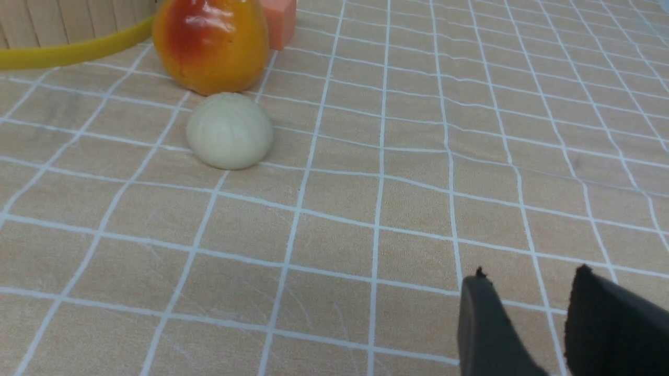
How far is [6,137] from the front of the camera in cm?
29.0

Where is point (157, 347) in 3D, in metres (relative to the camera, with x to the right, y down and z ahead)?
(-0.083, 0.067, 0.211)

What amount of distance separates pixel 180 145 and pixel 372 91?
0.534ft

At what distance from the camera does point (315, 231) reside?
10.77 inches

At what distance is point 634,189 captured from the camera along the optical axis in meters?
0.348

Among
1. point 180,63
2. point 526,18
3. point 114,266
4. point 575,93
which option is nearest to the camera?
point 114,266

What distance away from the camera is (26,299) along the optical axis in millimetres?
217

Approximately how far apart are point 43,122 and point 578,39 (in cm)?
52.7

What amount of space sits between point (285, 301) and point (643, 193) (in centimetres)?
27.5

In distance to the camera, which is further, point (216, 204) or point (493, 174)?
point (493, 174)

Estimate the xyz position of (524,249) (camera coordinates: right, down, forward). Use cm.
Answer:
(11.0, 3.2, 29.0)

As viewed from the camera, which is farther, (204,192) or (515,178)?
(515,178)

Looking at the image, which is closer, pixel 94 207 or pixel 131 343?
pixel 131 343

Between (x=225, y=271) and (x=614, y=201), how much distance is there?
0.270m

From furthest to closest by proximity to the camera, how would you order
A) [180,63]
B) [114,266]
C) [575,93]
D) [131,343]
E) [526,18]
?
[526,18], [575,93], [180,63], [114,266], [131,343]

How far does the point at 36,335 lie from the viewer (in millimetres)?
206

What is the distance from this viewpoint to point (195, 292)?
0.233 metres

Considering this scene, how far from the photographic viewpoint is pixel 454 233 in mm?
290

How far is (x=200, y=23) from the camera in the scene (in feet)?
1.012

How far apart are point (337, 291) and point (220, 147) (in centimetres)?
11.1

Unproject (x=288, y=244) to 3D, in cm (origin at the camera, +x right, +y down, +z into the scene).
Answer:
(-3.1, 2.7, 26.4)

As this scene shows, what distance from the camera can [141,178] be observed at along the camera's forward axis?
28.1 centimetres

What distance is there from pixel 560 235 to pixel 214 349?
22.0 cm
